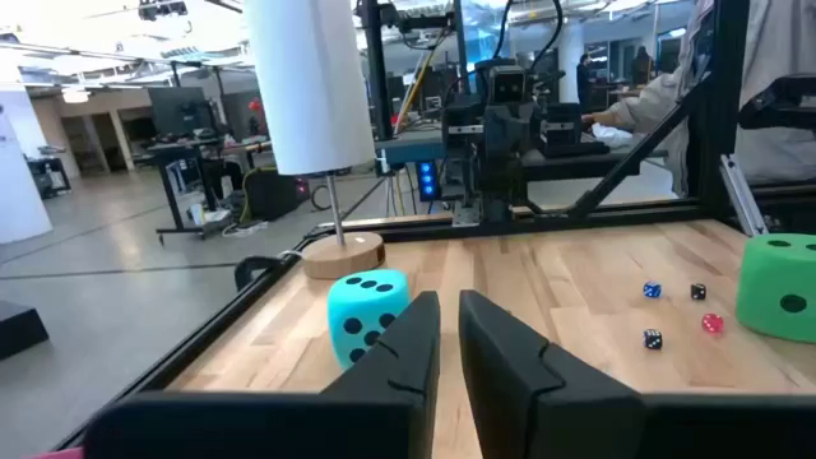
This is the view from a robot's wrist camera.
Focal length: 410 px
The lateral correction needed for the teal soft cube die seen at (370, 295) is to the left.
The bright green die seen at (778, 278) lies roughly forty-one centimetres from the fingertips.
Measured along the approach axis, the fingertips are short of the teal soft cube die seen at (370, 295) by twenty-five centimetres.
